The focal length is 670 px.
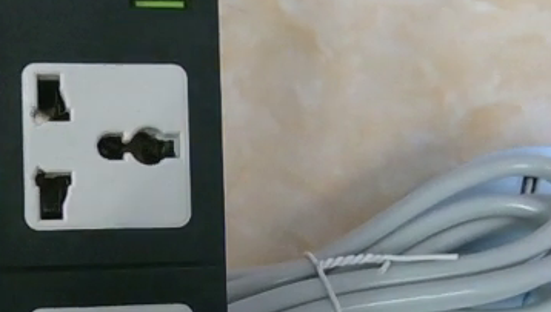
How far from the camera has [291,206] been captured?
0.260m

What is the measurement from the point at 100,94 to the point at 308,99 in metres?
0.154

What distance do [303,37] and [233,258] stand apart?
91mm

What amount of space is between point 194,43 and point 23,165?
1.57 inches

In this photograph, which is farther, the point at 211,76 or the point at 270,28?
the point at 270,28

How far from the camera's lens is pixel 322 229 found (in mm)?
259

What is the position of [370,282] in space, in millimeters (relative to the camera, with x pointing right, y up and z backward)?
(28, -39, -208)

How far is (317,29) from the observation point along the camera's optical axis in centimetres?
27.6

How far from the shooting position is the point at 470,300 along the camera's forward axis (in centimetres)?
21.1

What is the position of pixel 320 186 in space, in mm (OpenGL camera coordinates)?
(16, -12, -263)

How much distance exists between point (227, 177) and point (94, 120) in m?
0.140

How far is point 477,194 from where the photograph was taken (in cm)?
23.4

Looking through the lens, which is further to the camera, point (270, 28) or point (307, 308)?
point (270, 28)

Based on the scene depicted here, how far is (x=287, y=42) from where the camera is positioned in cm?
27.4

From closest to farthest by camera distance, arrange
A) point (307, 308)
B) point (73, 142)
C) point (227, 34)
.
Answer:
1. point (73, 142)
2. point (307, 308)
3. point (227, 34)

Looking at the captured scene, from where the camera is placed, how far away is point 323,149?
267 mm

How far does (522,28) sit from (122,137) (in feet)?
0.678

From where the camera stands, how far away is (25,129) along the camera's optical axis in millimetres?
117

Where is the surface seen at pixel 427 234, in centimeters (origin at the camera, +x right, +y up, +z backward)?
(4.6, -2.5, -22.1)

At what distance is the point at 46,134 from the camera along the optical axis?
0.118 metres

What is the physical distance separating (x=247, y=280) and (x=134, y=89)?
0.100 m

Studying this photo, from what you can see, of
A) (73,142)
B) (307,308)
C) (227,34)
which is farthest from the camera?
(227,34)

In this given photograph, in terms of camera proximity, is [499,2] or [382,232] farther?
[499,2]
